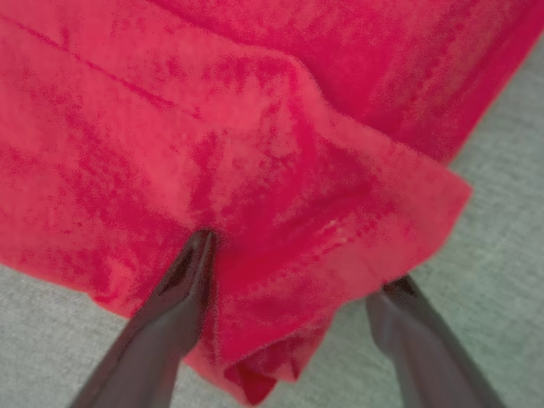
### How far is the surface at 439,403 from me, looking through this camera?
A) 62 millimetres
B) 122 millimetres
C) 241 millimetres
A

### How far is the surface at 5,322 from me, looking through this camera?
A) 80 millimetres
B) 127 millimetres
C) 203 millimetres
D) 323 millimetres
B

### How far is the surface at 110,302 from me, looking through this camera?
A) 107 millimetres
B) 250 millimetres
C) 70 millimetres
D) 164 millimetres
A

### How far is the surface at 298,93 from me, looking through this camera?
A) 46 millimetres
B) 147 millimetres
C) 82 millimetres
C

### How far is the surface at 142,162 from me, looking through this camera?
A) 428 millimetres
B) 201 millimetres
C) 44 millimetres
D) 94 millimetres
D

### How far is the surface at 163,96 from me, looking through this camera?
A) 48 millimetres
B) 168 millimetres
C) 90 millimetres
C

